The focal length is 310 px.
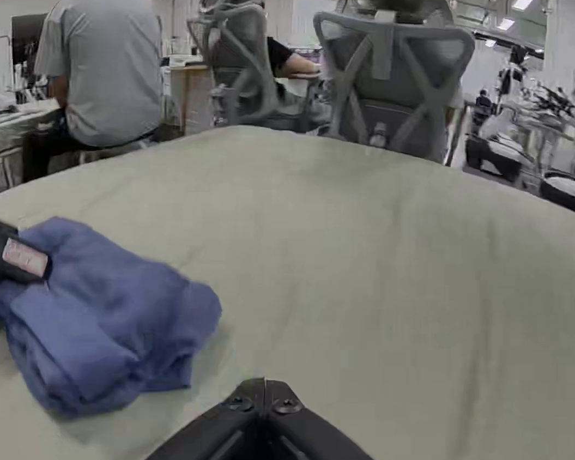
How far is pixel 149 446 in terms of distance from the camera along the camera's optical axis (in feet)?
0.490

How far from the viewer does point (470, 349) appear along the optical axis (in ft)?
0.801

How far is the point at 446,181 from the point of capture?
28.42 inches

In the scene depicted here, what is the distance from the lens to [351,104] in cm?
105.1

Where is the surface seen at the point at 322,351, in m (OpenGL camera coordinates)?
(0.029, -0.098, -0.238)

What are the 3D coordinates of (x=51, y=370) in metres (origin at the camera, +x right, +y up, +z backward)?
(-0.142, -0.084, -0.138)

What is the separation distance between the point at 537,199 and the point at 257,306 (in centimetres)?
92.4

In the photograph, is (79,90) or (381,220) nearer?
(381,220)

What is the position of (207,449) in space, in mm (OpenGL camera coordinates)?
(-19, -54, -62)

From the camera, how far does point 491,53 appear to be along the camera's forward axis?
15.599ft

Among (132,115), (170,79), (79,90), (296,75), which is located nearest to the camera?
(79,90)

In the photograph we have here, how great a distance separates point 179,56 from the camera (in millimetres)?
2082

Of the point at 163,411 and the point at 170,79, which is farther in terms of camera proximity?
the point at 170,79

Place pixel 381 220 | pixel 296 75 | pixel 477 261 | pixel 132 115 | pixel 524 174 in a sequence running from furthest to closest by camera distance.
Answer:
pixel 524 174, pixel 296 75, pixel 132 115, pixel 381 220, pixel 477 261

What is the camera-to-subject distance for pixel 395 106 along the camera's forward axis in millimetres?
973

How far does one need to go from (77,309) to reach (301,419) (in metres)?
0.191

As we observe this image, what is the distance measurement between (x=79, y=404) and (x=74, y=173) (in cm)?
62.4

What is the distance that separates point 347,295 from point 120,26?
3.404 feet

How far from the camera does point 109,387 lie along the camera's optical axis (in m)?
0.160

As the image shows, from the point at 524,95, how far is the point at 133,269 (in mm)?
3741

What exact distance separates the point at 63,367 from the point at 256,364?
13.8 cm

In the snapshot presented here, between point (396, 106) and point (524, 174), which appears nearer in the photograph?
point (396, 106)

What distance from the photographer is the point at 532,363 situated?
0.730 ft
